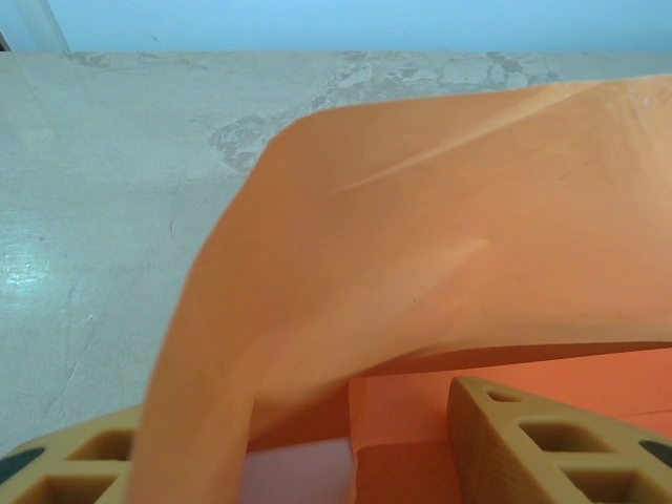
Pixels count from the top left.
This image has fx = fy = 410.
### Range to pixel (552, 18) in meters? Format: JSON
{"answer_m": 0.511}

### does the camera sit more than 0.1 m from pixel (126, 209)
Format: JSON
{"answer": true}

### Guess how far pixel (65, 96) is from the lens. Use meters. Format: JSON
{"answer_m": 0.380}

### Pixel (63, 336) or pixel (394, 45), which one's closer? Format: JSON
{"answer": "pixel (63, 336)"}

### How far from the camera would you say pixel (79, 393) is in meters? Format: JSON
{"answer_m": 0.228}

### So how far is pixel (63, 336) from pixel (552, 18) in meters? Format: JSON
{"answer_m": 0.620}

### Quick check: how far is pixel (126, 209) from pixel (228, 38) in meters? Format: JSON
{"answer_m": 0.279}

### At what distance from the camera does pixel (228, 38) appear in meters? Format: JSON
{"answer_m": 0.478}

